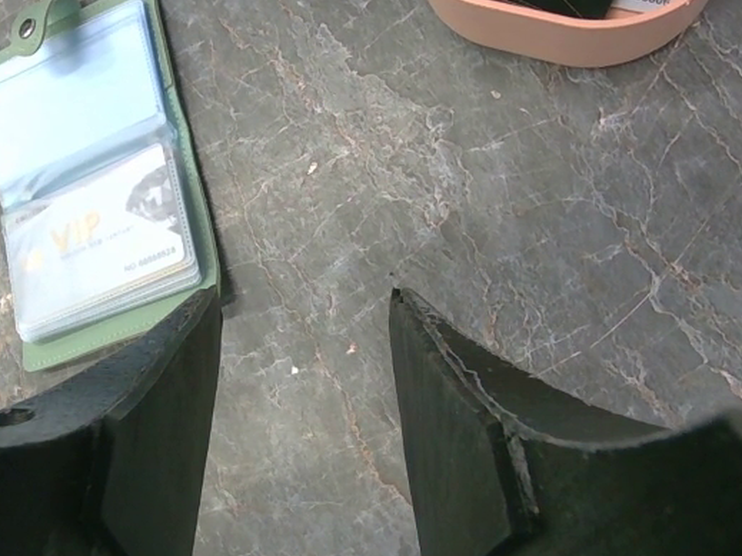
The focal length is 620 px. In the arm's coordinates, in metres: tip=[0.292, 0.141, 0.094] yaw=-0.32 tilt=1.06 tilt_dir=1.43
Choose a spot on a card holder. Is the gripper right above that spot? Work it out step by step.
Card holder: pixel (109, 236)
Spot straight below the gripper: (375, 308)
Gap right in the image ≈ -0.111 m
Gap up in the image ≈ 0.031 m
Image right, in the arm's axes = (cos(yaw), sin(yaw)) = (cos(-0.32), sin(-0.32)) = (0.949, -0.315)
Image up, in the arm's axes = (-sin(yaw), cos(yaw)) = (0.315, 0.949)
Move = gap right × image right + gap up × image up = -0.111 × (0.949, -0.315) + 0.031 × (0.315, 0.949) = (-0.096, 0.064) m
Goal = tip + move = (0.292, 0.141) + (-0.096, 0.064) = (0.196, 0.205) m
Distance to move = √((-0.096)² + 0.064²) = 0.115 m
Lined up (within 0.02 m)? 0.115 ≥ 0.02, so no
